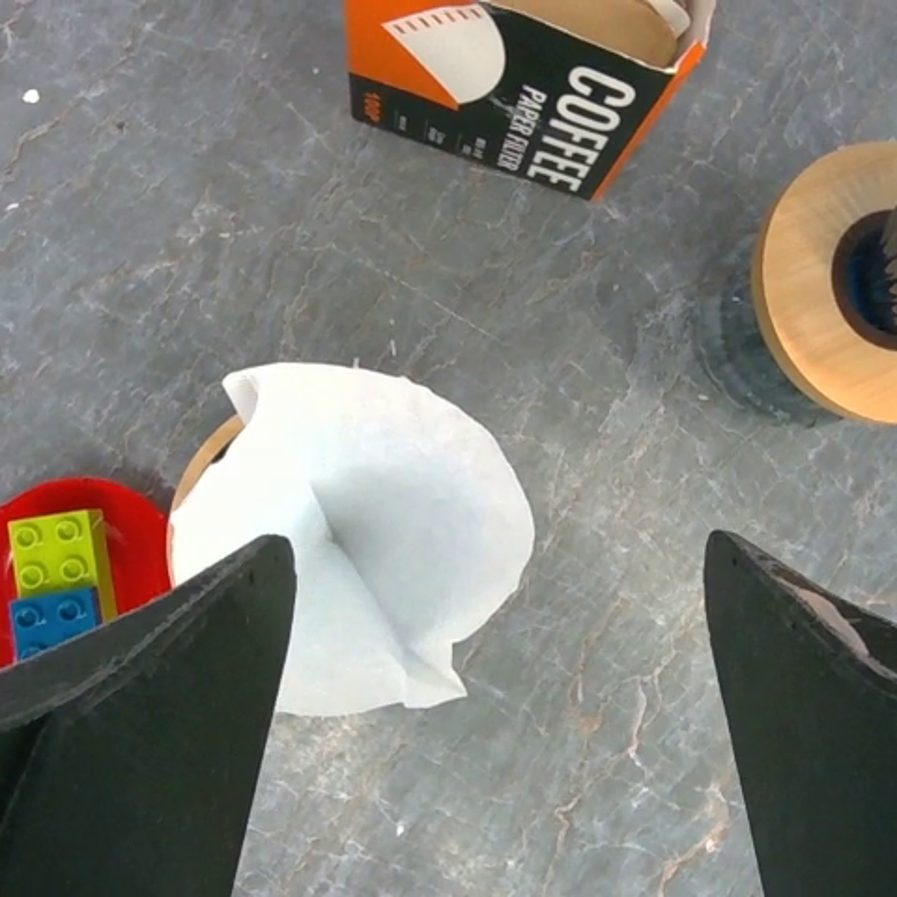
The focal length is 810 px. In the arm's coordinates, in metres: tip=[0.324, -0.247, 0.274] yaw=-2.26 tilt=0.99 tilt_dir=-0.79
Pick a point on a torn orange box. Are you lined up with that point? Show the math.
Torn orange box: pixel (512, 83)
Going straight down, the gripper lands at: (450, 544)
Gap right in the picture ≈ 0.030 m
Gap up in the picture ≈ 0.190 m
Picture right, in the arm's axes = (cos(yaw), sin(yaw)) = (cos(-2.26), sin(-2.26)) = (-0.636, -0.772)
Picture up, in the arm's axes = (-sin(yaw), cos(yaw)) = (0.772, -0.636)
Move = gap right × picture right + gap up × picture up = 0.030 × (-0.636, -0.772) + 0.190 × (0.772, -0.636) = (0.128, -0.144) m
Target = tip + move = (0.324, -0.247) + (0.128, -0.144) = (0.452, -0.391) m
Length of the move = √(0.128² + (-0.144)²) = 0.193 m
Lined up (within 0.02 m)? 0.193 ≥ 0.02, so no
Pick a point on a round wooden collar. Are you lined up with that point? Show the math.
Round wooden collar: pixel (858, 369)
Going straight down, the gripper lands at: (450, 544)
Gap right in the picture ≈ 0.170 m
Gap up in the picture ≈ 0.067 m
Picture right, in the arm's axes = (cos(yaw), sin(yaw)) = (cos(-2.26), sin(-2.26)) = (-0.636, -0.772)
Picture up, in the arm's axes = (-sin(yaw), cos(yaw)) = (0.772, -0.636)
Move = gap right × picture right + gap up × picture up = 0.170 × (-0.636, -0.772) + 0.067 × (0.772, -0.636) = (-0.056, -0.174) m
Target = tip + move = (0.324, -0.247) + (-0.056, -0.174) = (0.268, -0.421) m
Length of the move = √((-0.056)² + (-0.174)²) = 0.183 m
Lined up (within 0.02 m)? 0.183 ≥ 0.02, so no
